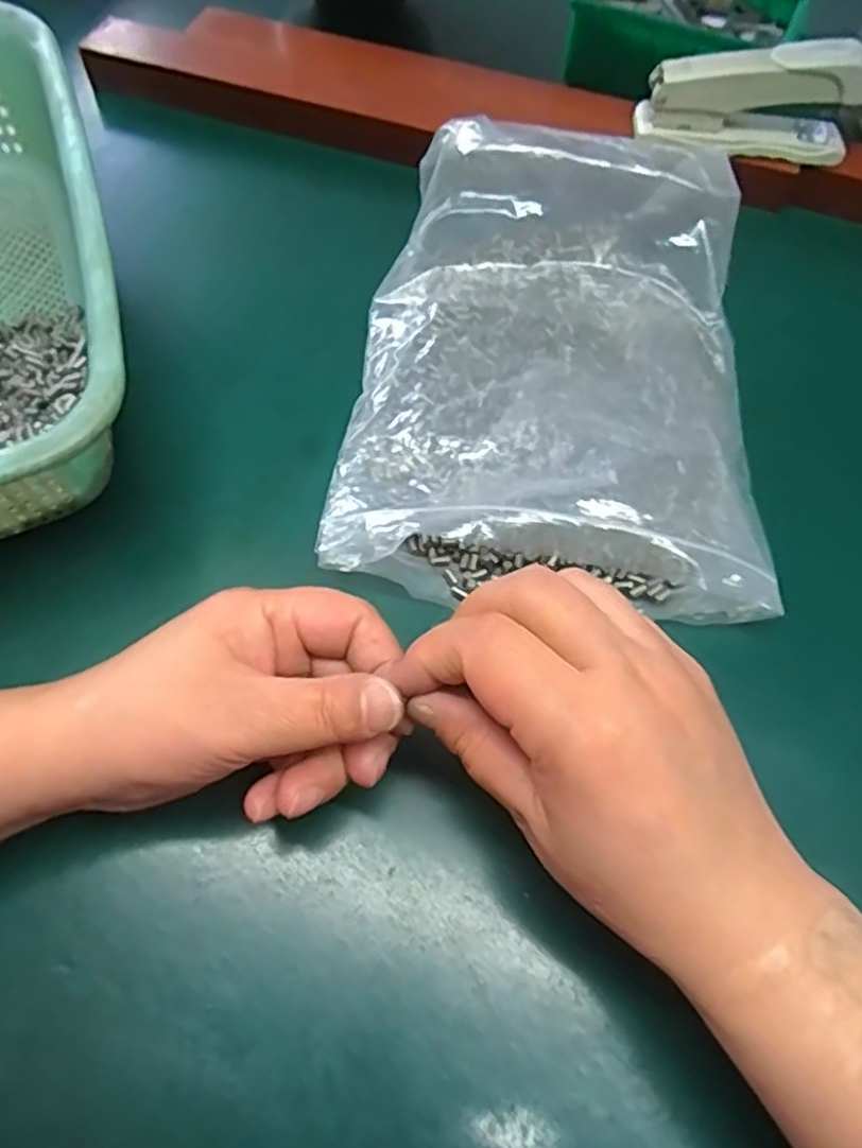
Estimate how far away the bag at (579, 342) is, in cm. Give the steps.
Edge pixels: (453, 121), (453, 607)
Physical span ≈ 22.7 cm
Span in pixels = 607 - 121 = 486 px
Focal length ≈ 720 px
Distance = focal length × physical span / span in pixels = 720 × 22.7 / 486 = 33.6 cm
